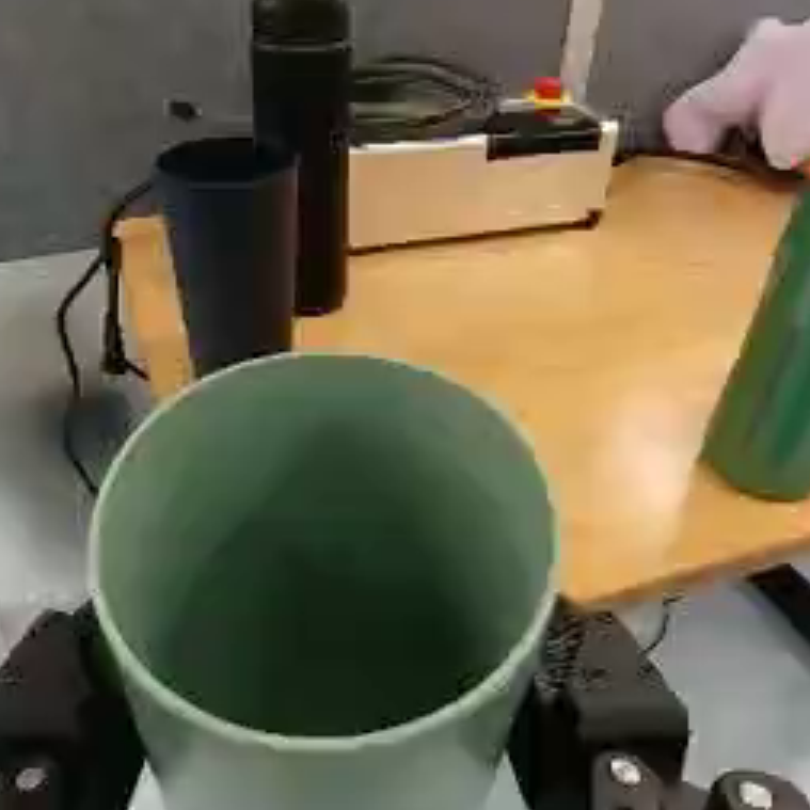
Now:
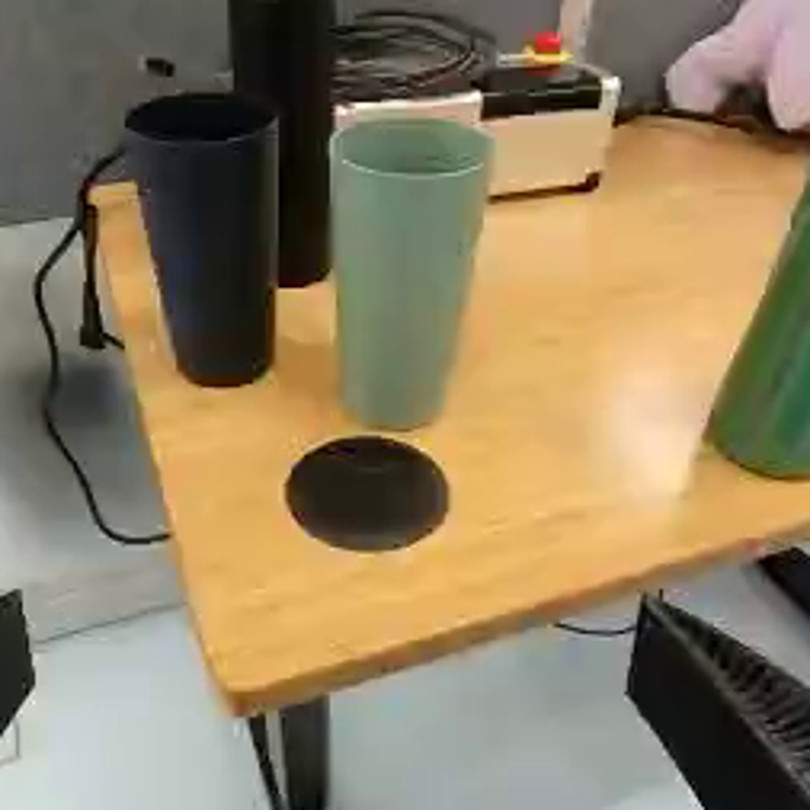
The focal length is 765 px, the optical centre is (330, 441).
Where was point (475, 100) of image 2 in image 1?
[481, 142]
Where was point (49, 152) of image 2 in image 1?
[76, 188]
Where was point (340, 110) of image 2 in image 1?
[353, 151]
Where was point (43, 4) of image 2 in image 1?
[74, 51]
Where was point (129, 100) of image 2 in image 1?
[158, 143]
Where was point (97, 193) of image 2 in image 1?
[121, 227]
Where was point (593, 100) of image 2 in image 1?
[593, 142]
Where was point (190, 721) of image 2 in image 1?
hidden
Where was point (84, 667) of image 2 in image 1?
hidden
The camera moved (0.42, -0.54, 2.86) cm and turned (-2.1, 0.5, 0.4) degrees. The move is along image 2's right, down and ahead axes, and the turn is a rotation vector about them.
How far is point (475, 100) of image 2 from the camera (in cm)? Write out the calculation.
Match in image 1: (481, 142)
Lens distortion: small
With the camera's turn undone = (481, 142) rotated by (2.1, -0.5, -0.4) degrees = (474, 109)
Parallax in y = 109 − 100 = 9 px, too small to triangulate
Depth ≈ 67.7 cm
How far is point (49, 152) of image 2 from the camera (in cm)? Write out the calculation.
Match in image 1: (76, 188)
Lens distortion: small
With the camera's turn undone = (76, 188) rotated by (2.1, -0.5, -0.4) degrees = (63, 158)
Parallax in x = 63 − 49 = 14 px
Pixels from centre = 63 − 330 = -267 px
Depth = (focal length × move right − pixels from centre × move ahead) ÷ parallax = (765 × 0.42 − (-267) × 2.86) ÷ 14 = (321.3 − (-763.62)) ÷ 14 = 1084.92 ÷ 14 = 77.5 cm
